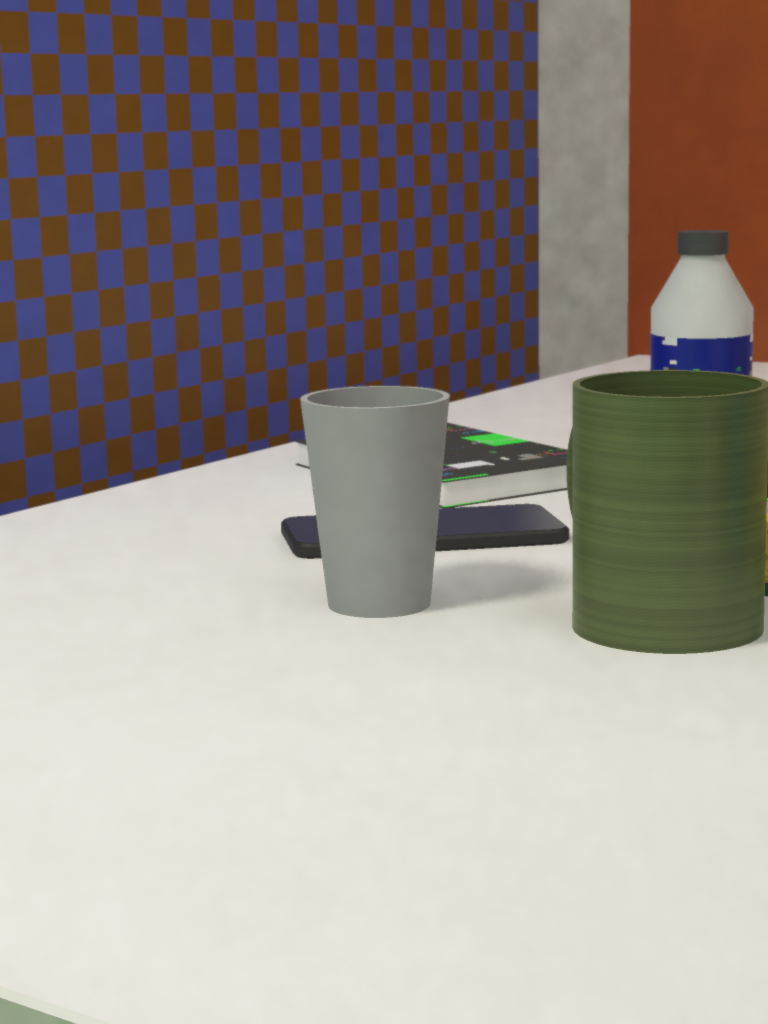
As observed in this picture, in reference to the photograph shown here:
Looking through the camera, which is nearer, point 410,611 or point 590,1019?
point 590,1019

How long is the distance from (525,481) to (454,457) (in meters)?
0.057

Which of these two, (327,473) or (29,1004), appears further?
(327,473)

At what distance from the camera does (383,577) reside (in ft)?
2.791

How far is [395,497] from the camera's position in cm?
84.0

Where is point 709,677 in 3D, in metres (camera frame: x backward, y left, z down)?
(-0.759, -0.130, 0.066)

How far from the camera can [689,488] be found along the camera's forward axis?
77.7 centimetres

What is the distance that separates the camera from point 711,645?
793 millimetres

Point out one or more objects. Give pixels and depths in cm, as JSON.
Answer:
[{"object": "cup", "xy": [377, 494], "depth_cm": 83.9}]

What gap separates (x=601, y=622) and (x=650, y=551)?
40 mm

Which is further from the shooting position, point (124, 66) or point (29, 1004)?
point (124, 66)

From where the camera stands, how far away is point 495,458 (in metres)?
1.148

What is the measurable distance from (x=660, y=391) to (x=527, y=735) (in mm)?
218

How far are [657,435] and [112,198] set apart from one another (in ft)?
2.092

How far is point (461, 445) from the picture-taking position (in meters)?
1.194

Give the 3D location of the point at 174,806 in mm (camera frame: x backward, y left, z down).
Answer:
(-630, 69, 97)

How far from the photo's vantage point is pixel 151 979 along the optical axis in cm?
50.4

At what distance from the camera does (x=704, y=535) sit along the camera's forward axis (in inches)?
30.80
